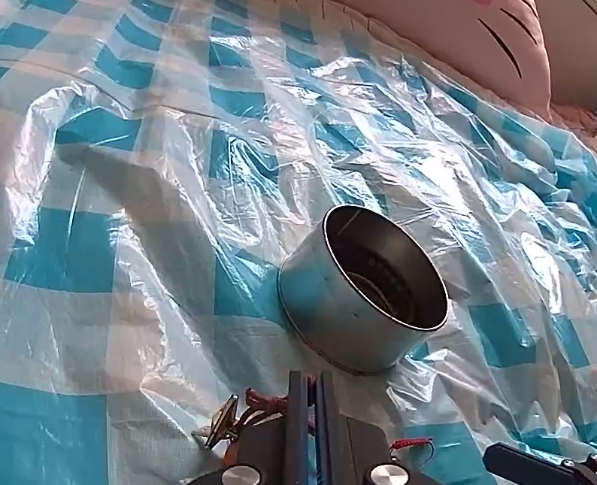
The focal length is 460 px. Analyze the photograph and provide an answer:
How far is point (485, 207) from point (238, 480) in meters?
0.442

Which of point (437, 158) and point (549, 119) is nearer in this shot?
point (437, 158)

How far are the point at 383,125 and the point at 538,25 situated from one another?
71.6 centimetres

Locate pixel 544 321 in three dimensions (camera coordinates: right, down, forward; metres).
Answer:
(0.219, 0.068, 0.366)

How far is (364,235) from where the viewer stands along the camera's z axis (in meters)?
0.315

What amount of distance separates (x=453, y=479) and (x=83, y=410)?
0.198m

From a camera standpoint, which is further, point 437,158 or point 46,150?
point 437,158

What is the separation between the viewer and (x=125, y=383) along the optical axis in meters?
0.176

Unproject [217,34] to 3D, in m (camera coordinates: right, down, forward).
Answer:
(-0.101, -0.262, 0.535)

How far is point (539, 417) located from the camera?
1.029ft

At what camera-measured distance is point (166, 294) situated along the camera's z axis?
0.743ft

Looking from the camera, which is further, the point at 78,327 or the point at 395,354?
the point at 395,354

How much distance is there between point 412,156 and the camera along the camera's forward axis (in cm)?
50.9

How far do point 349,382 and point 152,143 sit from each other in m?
0.196

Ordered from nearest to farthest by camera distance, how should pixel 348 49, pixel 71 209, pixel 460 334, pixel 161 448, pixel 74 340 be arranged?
pixel 161 448, pixel 74 340, pixel 71 209, pixel 460 334, pixel 348 49

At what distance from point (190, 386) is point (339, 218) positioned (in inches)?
5.78

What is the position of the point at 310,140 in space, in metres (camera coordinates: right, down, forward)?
(0.010, -0.092, 0.415)

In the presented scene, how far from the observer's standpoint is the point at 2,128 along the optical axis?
0.764 feet

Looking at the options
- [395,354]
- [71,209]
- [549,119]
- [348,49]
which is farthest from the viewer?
[549,119]

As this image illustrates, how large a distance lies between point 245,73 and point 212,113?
0.134 meters

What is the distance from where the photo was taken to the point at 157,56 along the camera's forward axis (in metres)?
0.422

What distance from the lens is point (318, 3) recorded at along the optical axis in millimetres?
797

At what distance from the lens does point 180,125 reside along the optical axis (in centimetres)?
32.5
